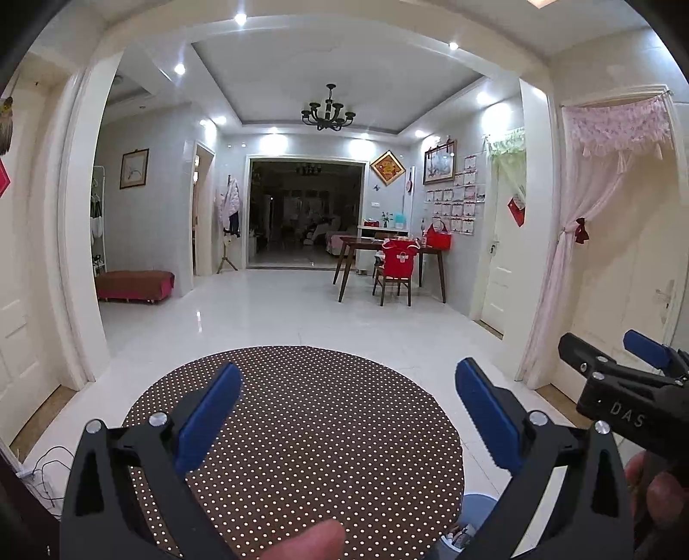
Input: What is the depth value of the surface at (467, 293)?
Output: approx. 3.0 m
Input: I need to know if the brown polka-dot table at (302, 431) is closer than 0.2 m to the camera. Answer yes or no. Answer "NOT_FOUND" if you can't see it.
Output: no
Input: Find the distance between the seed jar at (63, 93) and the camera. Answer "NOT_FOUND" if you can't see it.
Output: NOT_FOUND
